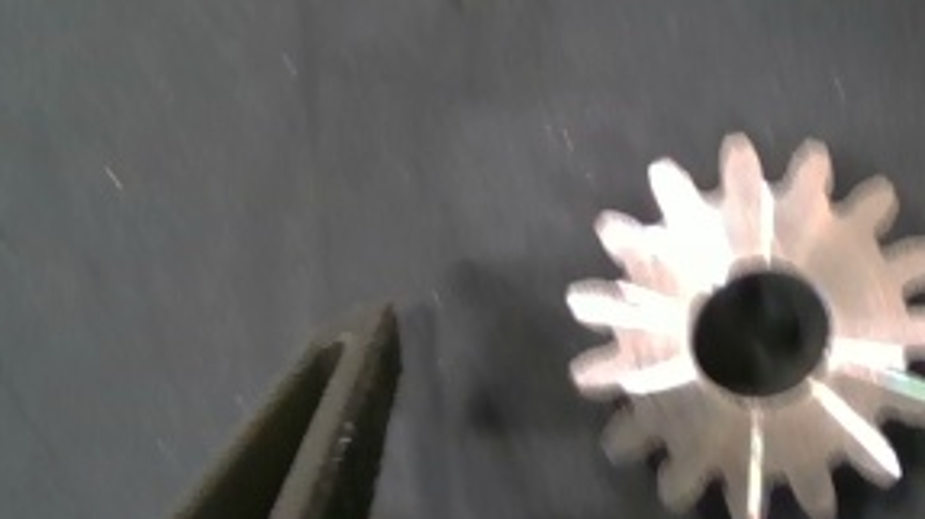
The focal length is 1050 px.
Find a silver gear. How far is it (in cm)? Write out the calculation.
Pixel: (749, 436)
Edges: (754, 152), (770, 493)
Span in pixels = √((770 - 754)² + (493 - 152)²) = 341 px
True span ≈ 3.9 cm
Distance = focal length · true span / span in pixels = 1050 · 3.9 / 341 = 12.0 cm
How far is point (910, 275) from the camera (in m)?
0.120
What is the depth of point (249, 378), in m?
0.141
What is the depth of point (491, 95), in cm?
13.7
